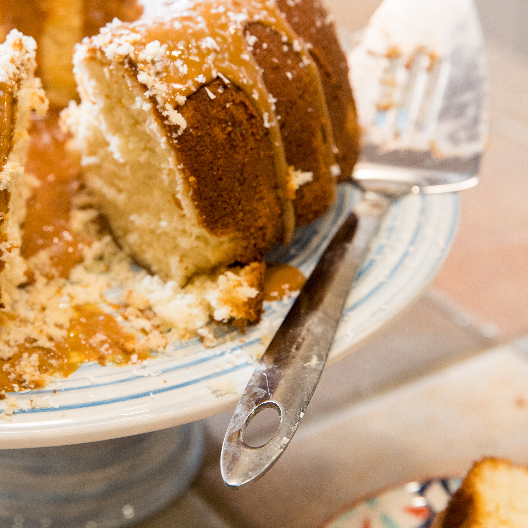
How far back from the lens is the spatula handle? Tell me briefly. -> About 43.9 cm.
Tell me the width of the spatula handle in the real world. Answer in a sentence. -> I'd put it at 2.0 cm.
Could you estimate how far the metal cake server is from the camera? Tell me briefly. -> Roughly 55.4 cm from the viewpoint.
